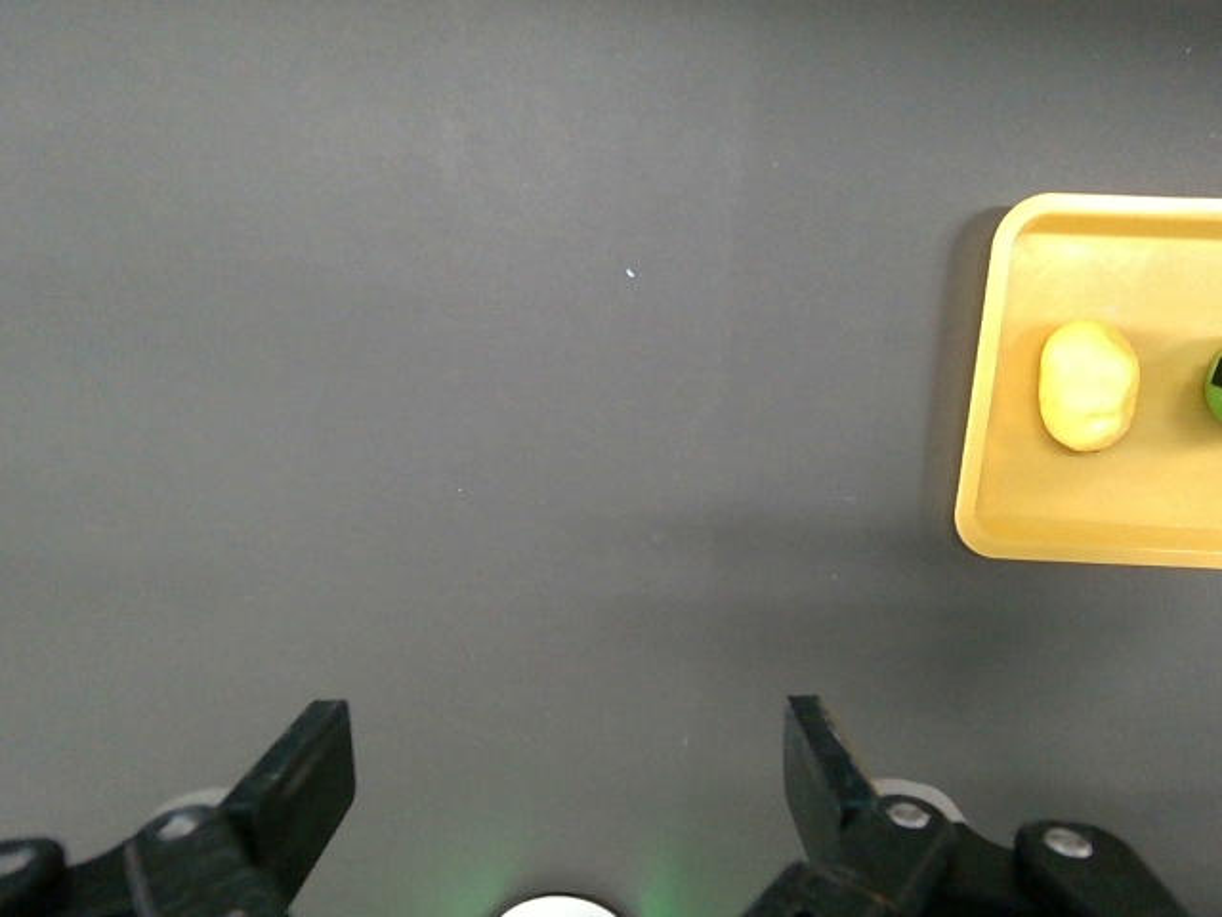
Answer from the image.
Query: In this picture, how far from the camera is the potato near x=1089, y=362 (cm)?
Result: 50.2
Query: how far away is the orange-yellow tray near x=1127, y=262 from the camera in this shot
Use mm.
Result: 537
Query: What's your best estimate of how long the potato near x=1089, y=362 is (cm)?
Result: 8.9
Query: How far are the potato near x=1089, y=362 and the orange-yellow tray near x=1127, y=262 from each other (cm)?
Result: 9.9
